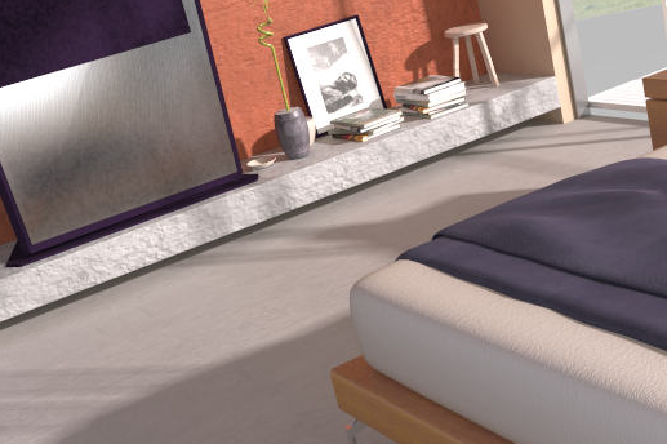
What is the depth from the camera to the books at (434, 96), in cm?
607.1
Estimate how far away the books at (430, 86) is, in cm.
605.8
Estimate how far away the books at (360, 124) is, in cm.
593.8
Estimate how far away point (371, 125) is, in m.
5.909
